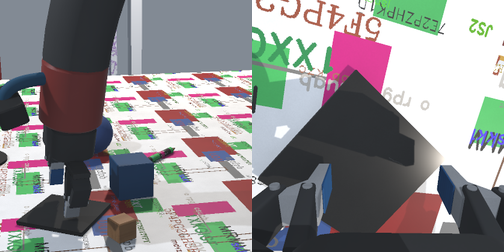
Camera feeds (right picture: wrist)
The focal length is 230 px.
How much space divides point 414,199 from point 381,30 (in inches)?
4.54

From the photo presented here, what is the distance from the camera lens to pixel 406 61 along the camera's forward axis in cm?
13.8

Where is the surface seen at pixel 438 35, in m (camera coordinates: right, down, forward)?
(0.036, -0.054, 0.140)

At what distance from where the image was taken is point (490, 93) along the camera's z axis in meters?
0.16

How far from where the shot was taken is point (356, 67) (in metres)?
0.13

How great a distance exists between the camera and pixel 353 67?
131 millimetres

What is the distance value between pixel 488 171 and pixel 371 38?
0.424ft

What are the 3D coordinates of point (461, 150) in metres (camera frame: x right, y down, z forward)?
(0.059, 0.018, 0.163)

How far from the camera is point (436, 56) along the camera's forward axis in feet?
0.47

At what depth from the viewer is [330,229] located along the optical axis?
0.15 metres

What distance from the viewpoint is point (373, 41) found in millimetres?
131

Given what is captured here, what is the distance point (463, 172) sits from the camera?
0.17m

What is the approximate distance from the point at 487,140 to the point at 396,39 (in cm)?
9.7

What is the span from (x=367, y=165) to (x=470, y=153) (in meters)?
0.08

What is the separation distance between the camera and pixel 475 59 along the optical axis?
0.15 m

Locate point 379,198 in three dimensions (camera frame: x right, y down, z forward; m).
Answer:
(0.001, 0.048, 0.150)
